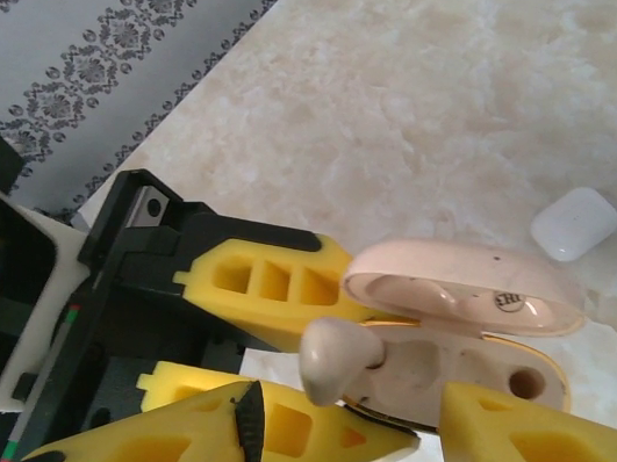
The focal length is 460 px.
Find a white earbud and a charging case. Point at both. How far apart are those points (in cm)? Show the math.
White earbud: at (338, 347), depth: about 9.5 cm
Charging case: at (457, 295), depth: about 10.1 cm
Difference across the image: about 2.8 cm
Depth difference = 10.1 - 9.5 = 0.6 cm
Total distance = sqrt(difference across the image^2 + depth difference^2) = sqrt(2.8^2 + 0.6^2) = 2.9 cm
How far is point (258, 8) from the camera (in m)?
0.65
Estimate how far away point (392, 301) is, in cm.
10.7
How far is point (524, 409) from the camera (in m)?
0.08
